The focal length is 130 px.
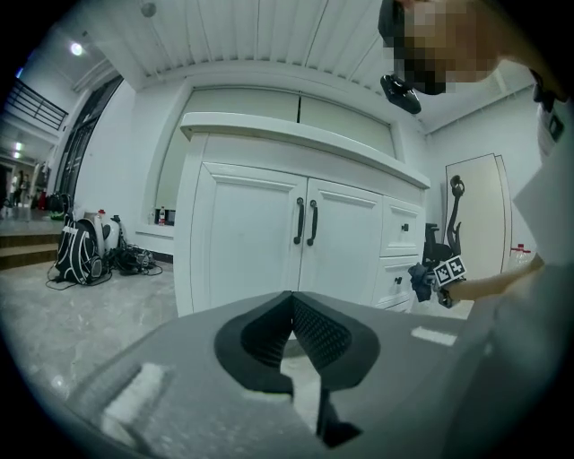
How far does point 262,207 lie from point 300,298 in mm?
271

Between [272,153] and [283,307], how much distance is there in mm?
352

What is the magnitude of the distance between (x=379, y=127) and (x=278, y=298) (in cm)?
295.0

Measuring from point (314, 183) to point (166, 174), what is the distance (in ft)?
6.233

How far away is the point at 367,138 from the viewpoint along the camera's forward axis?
5.635 ft

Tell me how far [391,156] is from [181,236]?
9.192ft

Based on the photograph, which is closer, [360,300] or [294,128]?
[294,128]

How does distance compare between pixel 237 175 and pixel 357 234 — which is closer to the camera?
pixel 237 175

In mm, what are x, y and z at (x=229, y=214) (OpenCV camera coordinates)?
(-144, -29, 315)

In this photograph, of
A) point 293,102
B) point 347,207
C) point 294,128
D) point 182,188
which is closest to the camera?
point 182,188

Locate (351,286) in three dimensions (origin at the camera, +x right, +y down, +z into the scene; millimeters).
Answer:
(205, 194, 394)

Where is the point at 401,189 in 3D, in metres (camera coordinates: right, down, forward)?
(0.457, -0.149, 0.440)

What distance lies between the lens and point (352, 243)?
39.1 cm

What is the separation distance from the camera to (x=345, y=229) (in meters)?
0.387

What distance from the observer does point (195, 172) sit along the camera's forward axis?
0.945ft

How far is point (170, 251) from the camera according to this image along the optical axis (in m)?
1.170

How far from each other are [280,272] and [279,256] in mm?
41

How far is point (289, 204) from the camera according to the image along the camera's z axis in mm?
347

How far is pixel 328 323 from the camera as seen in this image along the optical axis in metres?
0.066

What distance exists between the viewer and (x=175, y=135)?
127.6cm

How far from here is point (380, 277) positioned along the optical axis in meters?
0.419

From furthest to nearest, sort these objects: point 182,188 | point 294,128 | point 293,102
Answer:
point 293,102
point 294,128
point 182,188

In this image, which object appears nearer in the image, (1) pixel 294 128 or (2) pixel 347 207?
(1) pixel 294 128
